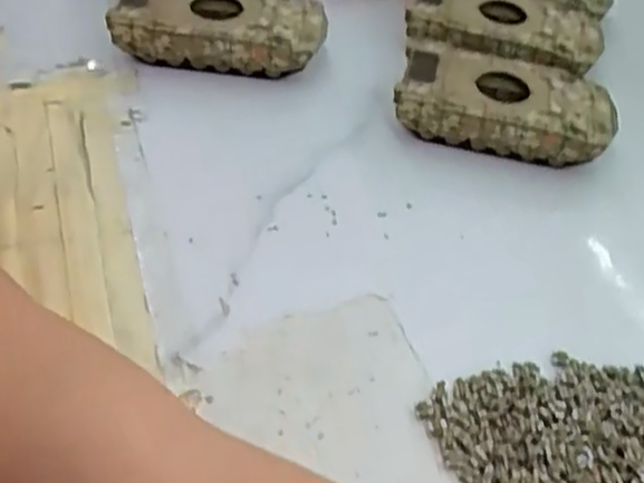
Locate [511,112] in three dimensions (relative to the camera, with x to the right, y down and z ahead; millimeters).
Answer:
(83, -56, 338)

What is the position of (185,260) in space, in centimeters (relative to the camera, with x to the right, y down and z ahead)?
(-5.1, 0.7, 29.8)

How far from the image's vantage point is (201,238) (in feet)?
1.00

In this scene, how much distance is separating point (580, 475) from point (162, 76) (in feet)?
0.84

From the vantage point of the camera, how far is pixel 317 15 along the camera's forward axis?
387 millimetres

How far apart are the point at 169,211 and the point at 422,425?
5.11 inches

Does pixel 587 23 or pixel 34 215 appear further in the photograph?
pixel 587 23

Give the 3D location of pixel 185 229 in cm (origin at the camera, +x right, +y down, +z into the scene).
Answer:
(-5.3, -0.5, 30.7)

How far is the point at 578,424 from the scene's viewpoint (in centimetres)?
25.2

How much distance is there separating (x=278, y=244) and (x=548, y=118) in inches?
5.13

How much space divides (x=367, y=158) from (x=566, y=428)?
14.9cm

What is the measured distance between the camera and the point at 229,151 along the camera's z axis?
33.8 centimetres

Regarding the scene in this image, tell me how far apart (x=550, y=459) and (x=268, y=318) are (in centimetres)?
10.8

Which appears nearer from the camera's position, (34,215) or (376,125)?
(34,215)

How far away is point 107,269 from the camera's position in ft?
0.97

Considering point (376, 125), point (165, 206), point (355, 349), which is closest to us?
point (355, 349)

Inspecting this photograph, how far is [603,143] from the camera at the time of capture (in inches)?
13.15

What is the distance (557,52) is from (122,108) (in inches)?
8.17

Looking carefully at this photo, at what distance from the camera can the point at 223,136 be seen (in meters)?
0.34

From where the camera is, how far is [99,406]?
0.542ft

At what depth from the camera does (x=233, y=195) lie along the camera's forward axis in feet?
1.05

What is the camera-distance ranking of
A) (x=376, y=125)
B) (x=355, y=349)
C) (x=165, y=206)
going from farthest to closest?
(x=376, y=125) → (x=165, y=206) → (x=355, y=349)

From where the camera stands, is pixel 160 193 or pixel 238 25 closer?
pixel 160 193
